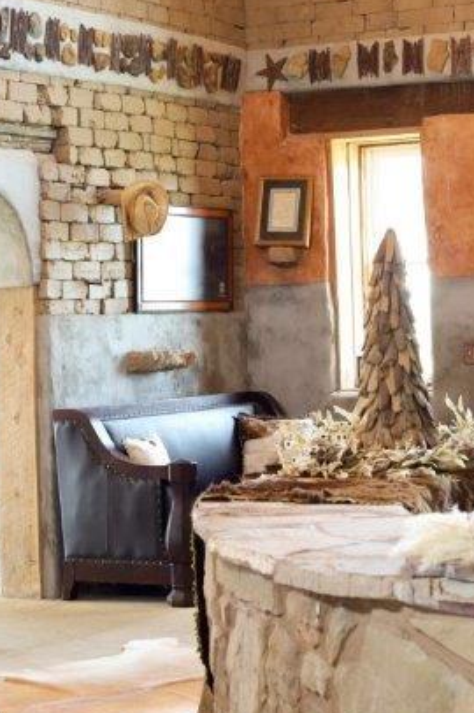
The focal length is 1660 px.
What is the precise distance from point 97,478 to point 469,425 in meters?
3.32

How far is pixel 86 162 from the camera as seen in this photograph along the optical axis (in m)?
9.36

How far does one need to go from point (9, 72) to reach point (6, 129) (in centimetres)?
30

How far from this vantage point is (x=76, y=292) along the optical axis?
927cm

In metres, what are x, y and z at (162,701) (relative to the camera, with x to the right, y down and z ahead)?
(-0.29, 1.33, 6.52)

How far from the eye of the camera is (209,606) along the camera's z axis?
13.4ft

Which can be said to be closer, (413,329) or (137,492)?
(413,329)

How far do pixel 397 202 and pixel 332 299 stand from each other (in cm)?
79

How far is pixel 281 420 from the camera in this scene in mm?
10184

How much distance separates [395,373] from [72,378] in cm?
352

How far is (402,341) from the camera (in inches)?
241

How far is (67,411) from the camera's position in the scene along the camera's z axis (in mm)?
9021

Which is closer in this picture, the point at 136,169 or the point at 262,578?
the point at 262,578

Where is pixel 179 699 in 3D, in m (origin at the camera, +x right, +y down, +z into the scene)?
(-0.22, 1.33, 6.54)

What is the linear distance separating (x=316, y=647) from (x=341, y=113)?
24.5ft

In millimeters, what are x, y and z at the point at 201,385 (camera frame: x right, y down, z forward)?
(-223, 178, 10331)

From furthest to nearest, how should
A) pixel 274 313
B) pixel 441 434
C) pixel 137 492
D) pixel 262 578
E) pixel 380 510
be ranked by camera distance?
1. pixel 274 313
2. pixel 137 492
3. pixel 441 434
4. pixel 380 510
5. pixel 262 578

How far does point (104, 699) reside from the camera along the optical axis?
21.6 ft

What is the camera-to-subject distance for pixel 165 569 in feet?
29.0

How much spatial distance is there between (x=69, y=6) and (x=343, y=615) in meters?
6.52

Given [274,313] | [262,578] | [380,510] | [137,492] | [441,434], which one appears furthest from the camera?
[274,313]

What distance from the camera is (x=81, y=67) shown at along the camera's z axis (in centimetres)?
928
